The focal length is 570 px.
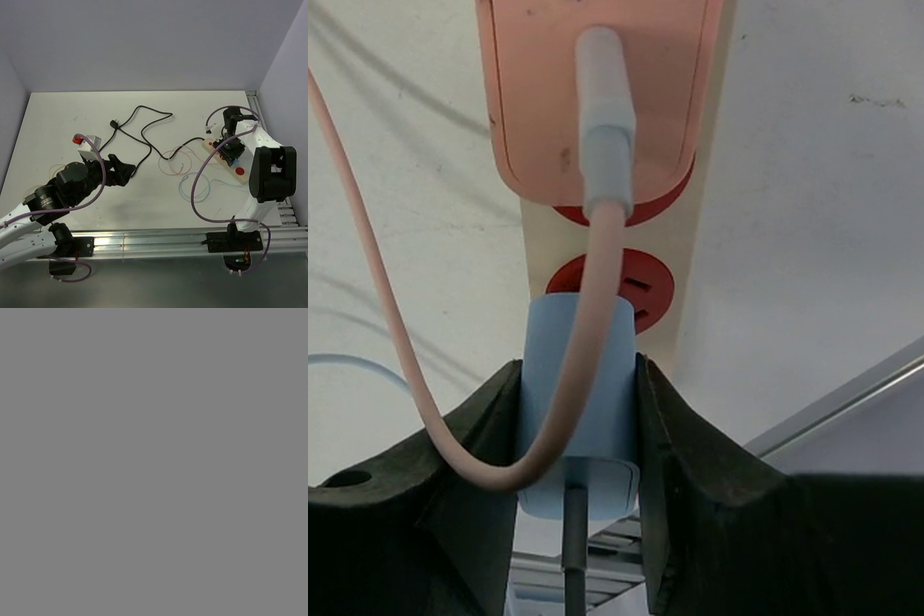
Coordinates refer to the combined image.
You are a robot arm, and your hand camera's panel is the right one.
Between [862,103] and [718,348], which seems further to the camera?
[718,348]

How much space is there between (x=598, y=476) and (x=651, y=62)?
0.080 m

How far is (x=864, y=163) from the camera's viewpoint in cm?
17.5

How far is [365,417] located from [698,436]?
0.196 meters

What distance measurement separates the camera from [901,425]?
1.068ft

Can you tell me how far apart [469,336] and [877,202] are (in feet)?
0.493

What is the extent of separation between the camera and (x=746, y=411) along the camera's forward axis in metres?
0.284

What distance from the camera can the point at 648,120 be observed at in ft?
0.238

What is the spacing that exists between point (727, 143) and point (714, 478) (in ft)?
0.377

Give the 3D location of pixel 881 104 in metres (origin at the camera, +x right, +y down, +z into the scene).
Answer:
(0.075, -0.057, 0.160)

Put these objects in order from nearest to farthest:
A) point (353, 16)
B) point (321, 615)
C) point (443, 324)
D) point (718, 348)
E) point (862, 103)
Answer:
point (321, 615) → point (353, 16) → point (862, 103) → point (443, 324) → point (718, 348)

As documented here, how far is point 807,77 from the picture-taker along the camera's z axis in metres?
0.150

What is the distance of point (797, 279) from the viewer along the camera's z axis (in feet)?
0.696

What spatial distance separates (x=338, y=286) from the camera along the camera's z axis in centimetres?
18.3

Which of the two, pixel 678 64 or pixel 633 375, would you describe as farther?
pixel 633 375

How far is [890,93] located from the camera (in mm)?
157

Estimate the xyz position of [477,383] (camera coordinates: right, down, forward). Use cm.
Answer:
(-5.8, 3.1, 23.4)

